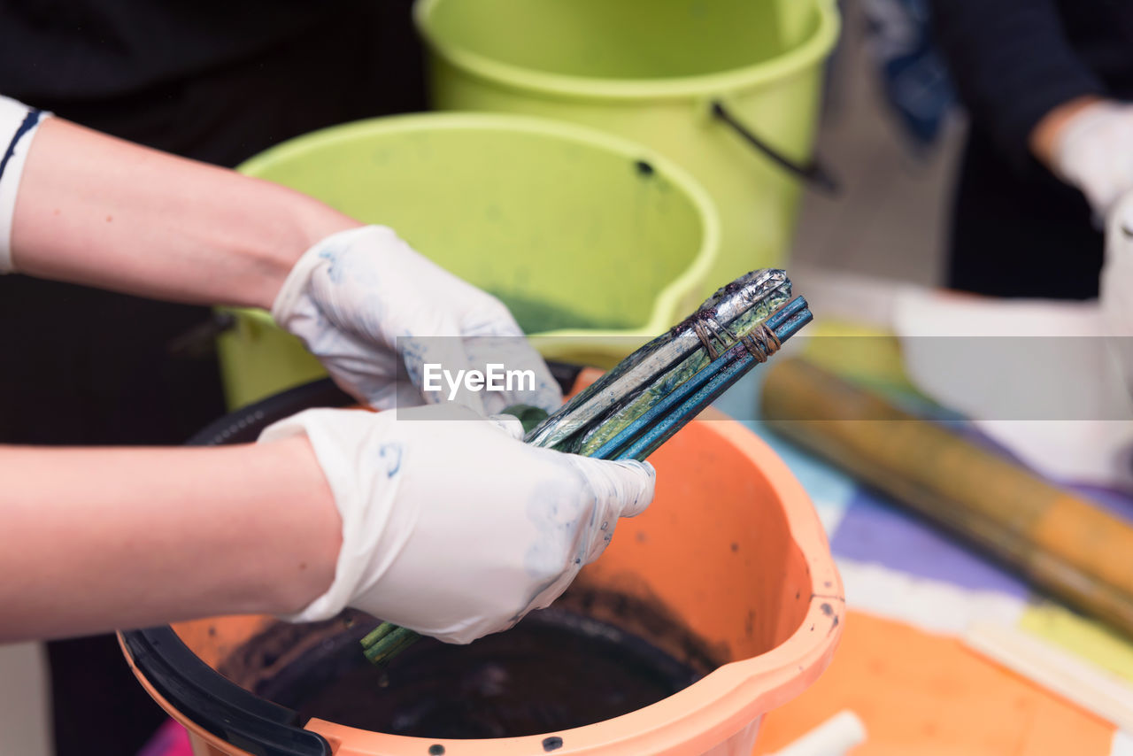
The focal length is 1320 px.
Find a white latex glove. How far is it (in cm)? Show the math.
Location: (457, 514)
Endpoints: (259, 440), (640, 512)
Size in pixels = √((640 - 259)² + (512 - 440)²) = 388 px
Actual size ≈ 15.3 cm
Depth = focal length × actual size / size in pixels = 1320 × 15.3 / 388 = 52.1 cm
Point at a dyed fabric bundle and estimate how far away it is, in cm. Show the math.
Location: (658, 389)
Endpoints: (361, 641), (790, 283)
Size in pixels = √((790 - 361)² + (641 - 283)²) = 559 px
Actual size ≈ 25.1 cm
Depth = focal length × actual size / size in pixels = 1320 × 25.1 / 559 = 59.3 cm
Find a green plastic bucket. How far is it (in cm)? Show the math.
Location: (503, 229)
Endpoints: (242, 171), (717, 229)
Size in pixels = √((717 - 242)² + (229 - 171)²) = 479 px
Actual size ≈ 31.1 cm
Depth = focal length × actual size / size in pixels = 1320 × 31.1 / 479 = 85.7 cm
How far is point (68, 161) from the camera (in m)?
0.64
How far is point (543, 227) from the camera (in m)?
0.89
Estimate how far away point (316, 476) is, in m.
0.51
